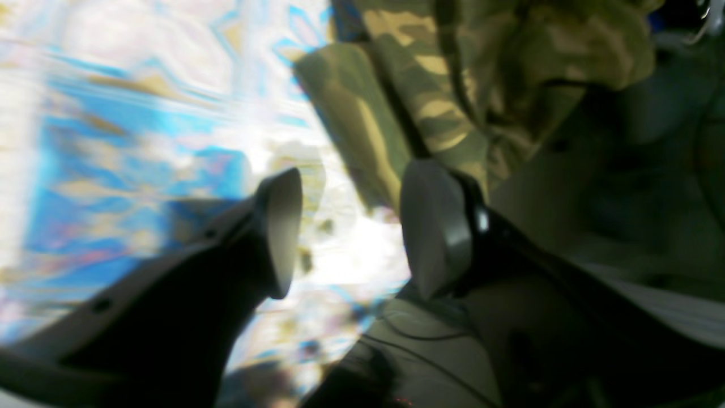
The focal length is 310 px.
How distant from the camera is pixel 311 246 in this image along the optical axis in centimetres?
18.8

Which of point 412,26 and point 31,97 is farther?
point 412,26

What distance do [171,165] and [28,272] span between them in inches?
2.82

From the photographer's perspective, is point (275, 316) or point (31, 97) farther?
point (275, 316)

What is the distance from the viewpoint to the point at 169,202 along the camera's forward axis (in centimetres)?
15.0

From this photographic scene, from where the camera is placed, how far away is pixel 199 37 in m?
0.148

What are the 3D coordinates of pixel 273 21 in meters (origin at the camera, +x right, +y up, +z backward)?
(-0.050, 0.098, -0.162)

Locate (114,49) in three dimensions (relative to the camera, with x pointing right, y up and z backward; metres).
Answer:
(-0.112, 0.069, -0.134)

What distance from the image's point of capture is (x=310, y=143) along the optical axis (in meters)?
0.180

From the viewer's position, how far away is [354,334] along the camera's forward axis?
211 millimetres

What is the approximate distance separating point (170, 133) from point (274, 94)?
5.5 centimetres

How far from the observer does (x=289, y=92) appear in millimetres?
171

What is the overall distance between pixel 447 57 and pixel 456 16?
0.082ft

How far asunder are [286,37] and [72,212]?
132 millimetres

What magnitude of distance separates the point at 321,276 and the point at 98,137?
0.427 ft

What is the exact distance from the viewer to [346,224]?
198 mm

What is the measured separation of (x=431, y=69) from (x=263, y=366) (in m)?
0.206

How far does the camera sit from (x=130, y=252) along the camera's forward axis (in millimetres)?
144

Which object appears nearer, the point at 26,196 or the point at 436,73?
the point at 26,196

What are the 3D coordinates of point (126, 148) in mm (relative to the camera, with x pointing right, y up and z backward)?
(-110, 27, -139)

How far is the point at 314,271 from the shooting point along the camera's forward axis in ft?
0.625
